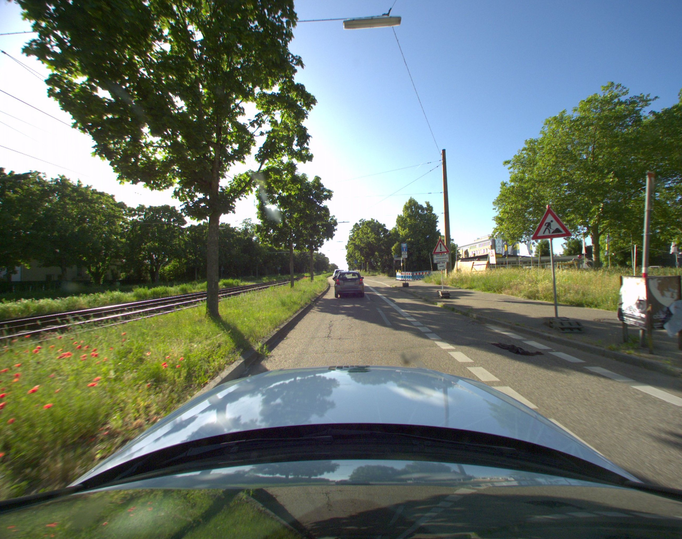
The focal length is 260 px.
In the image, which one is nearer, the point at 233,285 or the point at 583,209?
the point at 583,209

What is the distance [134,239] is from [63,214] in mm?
10908

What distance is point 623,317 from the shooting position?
4677 millimetres

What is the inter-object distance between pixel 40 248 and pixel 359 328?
35.7 meters

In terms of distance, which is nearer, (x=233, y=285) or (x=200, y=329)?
(x=200, y=329)

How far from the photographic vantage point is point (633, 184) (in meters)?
20.2

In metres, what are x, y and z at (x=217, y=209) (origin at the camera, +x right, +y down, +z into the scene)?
(-3.48, -1.56, 6.92)

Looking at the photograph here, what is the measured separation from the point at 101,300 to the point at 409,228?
3887cm

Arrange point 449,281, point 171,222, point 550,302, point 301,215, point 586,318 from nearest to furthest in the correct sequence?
1. point 586,318
2. point 550,302
3. point 301,215
4. point 449,281
5. point 171,222

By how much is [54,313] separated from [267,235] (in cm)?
990

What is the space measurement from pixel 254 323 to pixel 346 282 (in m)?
7.75

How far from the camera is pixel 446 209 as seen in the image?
69.2ft

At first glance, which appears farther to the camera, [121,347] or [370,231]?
[370,231]

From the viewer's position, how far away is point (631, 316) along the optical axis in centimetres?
456

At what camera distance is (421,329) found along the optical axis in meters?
6.47

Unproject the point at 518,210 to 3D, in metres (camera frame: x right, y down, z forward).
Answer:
(16.53, -5.39, 24.36)

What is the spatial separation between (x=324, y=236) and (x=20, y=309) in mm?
20187

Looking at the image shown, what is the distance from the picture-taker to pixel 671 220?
21.2 m

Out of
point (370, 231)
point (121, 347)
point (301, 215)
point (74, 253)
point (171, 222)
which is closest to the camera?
point (121, 347)

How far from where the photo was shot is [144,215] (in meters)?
36.5

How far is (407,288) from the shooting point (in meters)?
18.9

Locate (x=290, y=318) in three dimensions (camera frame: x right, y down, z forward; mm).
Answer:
(-1638, 1469, 7516)

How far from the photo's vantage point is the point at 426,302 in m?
12.3
